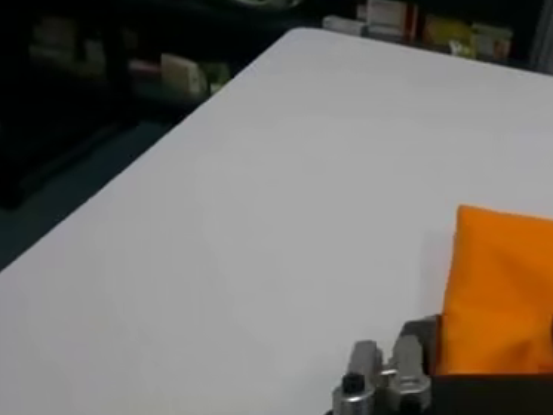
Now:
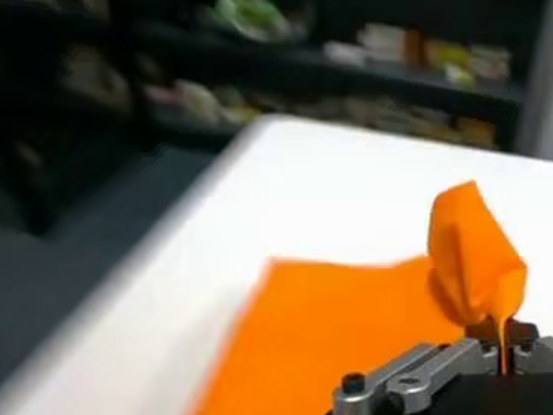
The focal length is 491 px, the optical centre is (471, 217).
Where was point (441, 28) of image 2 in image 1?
[441, 4]
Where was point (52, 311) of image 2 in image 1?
hidden
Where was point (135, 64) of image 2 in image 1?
[116, 29]
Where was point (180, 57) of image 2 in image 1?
[163, 28]
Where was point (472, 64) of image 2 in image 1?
[474, 41]
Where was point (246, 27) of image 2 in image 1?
out of view
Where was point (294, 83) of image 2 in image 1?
hidden
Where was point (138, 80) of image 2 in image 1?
[118, 47]
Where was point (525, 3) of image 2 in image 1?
out of view
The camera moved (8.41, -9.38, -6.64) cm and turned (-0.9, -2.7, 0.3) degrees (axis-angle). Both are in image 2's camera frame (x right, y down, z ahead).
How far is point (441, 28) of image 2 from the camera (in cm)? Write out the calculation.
In image 1: (441, 4)
Lens distortion: small
Corrected for the turn = (441, 4) rotated by (0.9, 2.7, -0.3) degrees = (463, -5)
Parallax in y = -5 - 28 = -33 px
Pixels from centre = -5 - 217 = -222 px
Depth = (focal length * move down - pixels from centre * move ahead) / parallax = (491 * (-9.38) - (-222) * (-6.64)) / (-33) = (-4605.58 - 1474.08) / (-33) = -6079.66 / (-33) = 184.2 cm
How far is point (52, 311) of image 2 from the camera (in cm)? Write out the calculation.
In image 1: hidden, so can't triangulate
Estimated depth ≈ 126.7 cm
